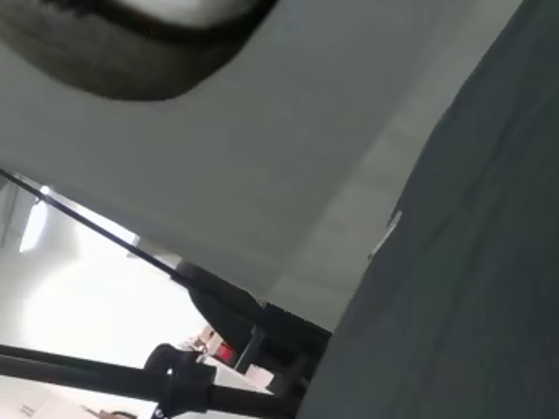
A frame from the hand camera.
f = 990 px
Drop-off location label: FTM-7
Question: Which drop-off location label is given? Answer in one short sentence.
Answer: The drop-off location label is FTM-7.

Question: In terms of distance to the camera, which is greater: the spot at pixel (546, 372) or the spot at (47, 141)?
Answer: I'd go with the spot at (47, 141).

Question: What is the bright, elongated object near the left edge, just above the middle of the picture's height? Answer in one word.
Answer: Light

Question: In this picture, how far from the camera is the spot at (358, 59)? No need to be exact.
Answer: Estimated at 1.6 metres.

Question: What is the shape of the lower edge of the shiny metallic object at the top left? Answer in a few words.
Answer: Curved and rounded

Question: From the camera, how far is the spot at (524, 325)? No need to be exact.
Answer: Somewhere near 0.3 metres.

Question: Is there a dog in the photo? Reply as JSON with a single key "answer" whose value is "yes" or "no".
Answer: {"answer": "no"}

